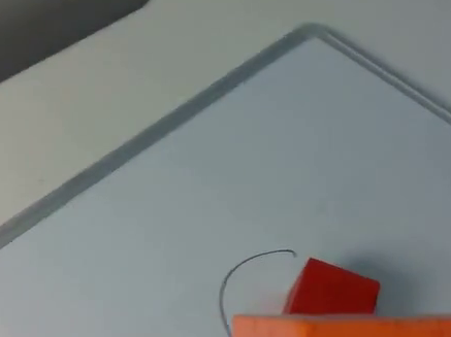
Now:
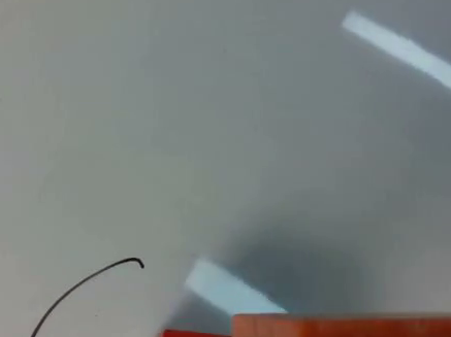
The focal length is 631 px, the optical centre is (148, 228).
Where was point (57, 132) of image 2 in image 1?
[261, 189]
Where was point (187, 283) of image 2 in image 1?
hidden
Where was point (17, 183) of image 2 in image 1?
[235, 207]
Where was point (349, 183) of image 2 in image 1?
[418, 251]
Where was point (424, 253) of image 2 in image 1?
out of view
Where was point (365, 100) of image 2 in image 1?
[435, 214]
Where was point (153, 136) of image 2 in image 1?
[311, 203]
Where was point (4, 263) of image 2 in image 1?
[222, 240]
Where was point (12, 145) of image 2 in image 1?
[237, 190]
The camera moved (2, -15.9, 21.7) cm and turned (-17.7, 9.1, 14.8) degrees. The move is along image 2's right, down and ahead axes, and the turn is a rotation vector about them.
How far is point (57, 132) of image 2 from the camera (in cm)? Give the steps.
Same point in image 1: (261, 189)
Lens distortion: small
With the camera's turn undone = (261, 189) rotated by (17.7, -9.1, -14.8) degrees = (124, -30)
Shift in y = -30 - 132 = -162 px
Pixels from centre = -30 - 228 = -258 px
Depth = (focal length · move down - pixels from centre · move ahead) / shift = (631 · (-15.9) - (-258) · 21.7) / (-162) = (-10032.9 - (-5598.6)) / (-162) = -4434.3 / (-162) = 27.4 cm
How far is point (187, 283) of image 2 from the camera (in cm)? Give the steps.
Same point in image 1: hidden, so can't triangulate
Depth by eye ≈ 25.9 cm
